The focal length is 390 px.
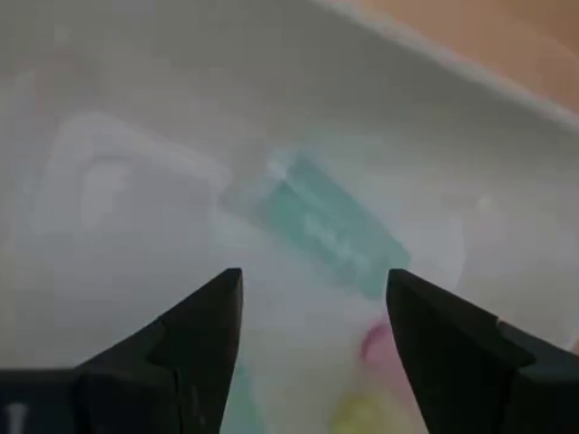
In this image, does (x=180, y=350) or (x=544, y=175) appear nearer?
(x=180, y=350)

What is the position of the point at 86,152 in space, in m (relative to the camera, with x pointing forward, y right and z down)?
(0.125, -0.065, -0.021)

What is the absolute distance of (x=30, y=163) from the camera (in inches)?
4.73

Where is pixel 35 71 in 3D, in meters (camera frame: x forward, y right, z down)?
(0.119, -0.078, -0.045)

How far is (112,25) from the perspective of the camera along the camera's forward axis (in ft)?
0.41

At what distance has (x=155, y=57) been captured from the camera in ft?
0.42

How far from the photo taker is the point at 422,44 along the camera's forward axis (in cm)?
16.0

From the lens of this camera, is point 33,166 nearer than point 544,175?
Yes

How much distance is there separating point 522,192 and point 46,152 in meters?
0.19

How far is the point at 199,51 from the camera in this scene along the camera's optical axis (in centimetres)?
13.4

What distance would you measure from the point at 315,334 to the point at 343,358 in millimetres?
16

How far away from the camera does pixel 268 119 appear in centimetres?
14.3

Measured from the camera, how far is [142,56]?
0.13 m

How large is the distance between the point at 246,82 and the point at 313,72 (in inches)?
1.02

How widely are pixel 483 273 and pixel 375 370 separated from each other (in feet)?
0.22

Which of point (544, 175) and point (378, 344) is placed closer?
point (378, 344)

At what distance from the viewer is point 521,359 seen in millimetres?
61
